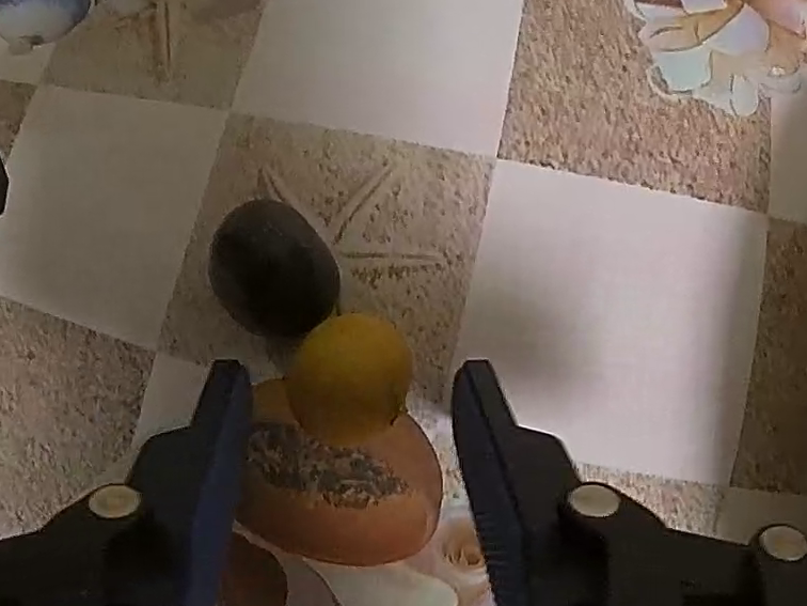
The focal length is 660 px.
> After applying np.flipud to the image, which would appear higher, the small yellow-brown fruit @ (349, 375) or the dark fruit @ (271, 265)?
The small yellow-brown fruit
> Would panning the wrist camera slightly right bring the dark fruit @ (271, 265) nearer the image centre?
No
